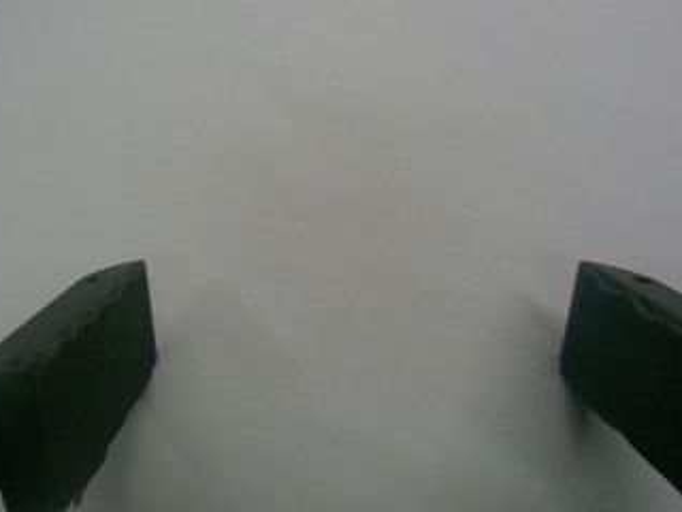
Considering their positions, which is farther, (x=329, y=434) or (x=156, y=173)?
(x=156, y=173)

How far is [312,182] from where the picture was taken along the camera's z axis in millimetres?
119

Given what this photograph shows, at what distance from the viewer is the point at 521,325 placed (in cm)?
10.3

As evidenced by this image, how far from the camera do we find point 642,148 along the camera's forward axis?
0.418 ft

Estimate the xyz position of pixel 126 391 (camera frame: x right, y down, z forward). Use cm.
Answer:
(-3.6, 2.2, 7.5)

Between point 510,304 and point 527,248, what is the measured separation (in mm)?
15

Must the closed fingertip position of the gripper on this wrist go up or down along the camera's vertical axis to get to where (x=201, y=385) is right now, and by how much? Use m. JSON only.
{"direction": "down", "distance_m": 0.020}

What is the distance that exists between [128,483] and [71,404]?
0.04 m

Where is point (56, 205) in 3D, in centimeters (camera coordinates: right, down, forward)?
(-7.2, -1.3, 11.3)

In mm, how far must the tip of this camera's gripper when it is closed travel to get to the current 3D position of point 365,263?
7

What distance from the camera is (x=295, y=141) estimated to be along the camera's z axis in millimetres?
125

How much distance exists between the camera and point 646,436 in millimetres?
70

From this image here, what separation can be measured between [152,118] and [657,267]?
0.13 metres

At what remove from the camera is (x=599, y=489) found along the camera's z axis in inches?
3.48

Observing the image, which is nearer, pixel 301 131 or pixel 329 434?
pixel 329 434

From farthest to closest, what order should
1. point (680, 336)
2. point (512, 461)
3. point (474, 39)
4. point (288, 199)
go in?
1. point (474, 39)
2. point (288, 199)
3. point (512, 461)
4. point (680, 336)

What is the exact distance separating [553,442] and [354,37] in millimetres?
123

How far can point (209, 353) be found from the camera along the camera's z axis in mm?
97

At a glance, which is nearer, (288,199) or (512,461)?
(512,461)

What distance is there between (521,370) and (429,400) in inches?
0.81

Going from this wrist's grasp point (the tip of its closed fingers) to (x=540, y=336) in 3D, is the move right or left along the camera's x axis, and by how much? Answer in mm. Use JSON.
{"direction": "right", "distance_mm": 40}

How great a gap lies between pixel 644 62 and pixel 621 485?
12.1 centimetres

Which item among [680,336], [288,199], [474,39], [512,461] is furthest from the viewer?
[474,39]

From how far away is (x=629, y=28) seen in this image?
151 mm

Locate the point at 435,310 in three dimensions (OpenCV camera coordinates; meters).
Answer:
(0.021, 0.012, 0.104)

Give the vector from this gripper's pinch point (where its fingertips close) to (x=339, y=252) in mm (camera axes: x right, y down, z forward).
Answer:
(-3, -7, -3)

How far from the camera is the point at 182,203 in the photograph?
0.11 m
